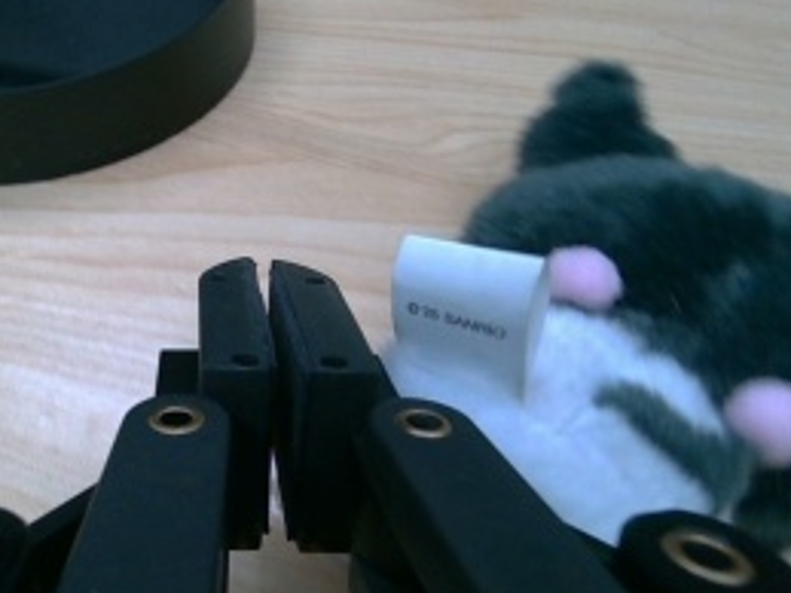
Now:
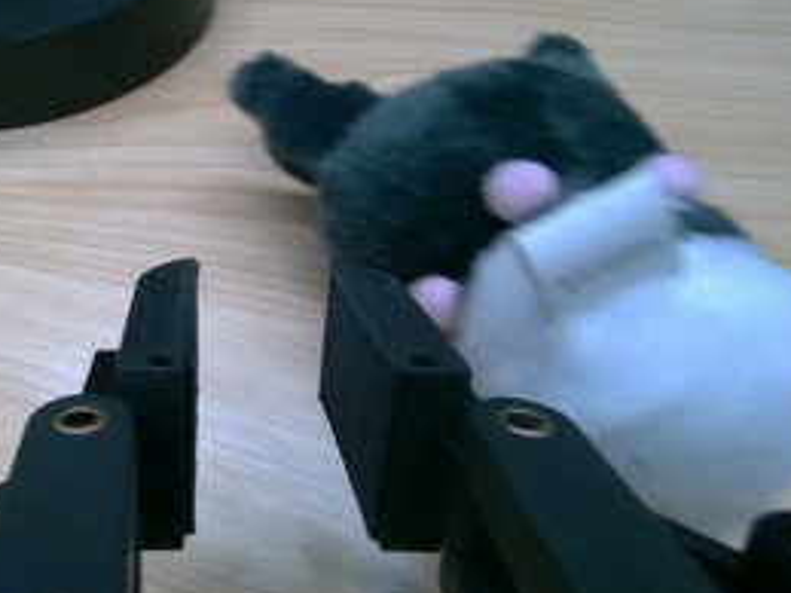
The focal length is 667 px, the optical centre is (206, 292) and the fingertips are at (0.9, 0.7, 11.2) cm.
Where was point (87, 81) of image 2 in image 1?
[117, 129]
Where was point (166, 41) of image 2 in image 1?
[210, 82]
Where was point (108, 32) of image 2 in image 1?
[144, 76]
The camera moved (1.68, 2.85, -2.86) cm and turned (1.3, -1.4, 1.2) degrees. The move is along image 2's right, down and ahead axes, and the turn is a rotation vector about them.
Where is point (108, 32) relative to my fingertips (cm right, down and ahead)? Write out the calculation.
In image 1: (144, 76)
Lens distortion: small
Without the rotation = (144, 76) rotated by (-1.3, 1.4, -1.2) degrees = (156, 94)
Parallax in y = 94 - 32 = 62 px
Pixels from centre = 94 - 292 = -198 px
Depth = (focal length * move down - pixels from centre * move ahead) / parallax = (667 * 2.85 - (-198) * (-2.86)) / 62 = (1900.95 - 566.28) / 62 = 1334.67 / 62 = 21.5 cm
Right of the camera = (x - centre x) * depth / focal length = (108 - 206) * 21.5 / 667 = -3.2 cm
Down from the camera = (y - centre y) * depth / focal length = (32 - 292) * 21.5 / 667 = -8.4 cm
Offset = (right, down, depth) - fingertips = (-3.2, -8.4, 21.5) - (0.9, 0.7, 11.2) = (-4.1, -9.1, 10.3) cm
Would the fingertips close on that exact spot? no
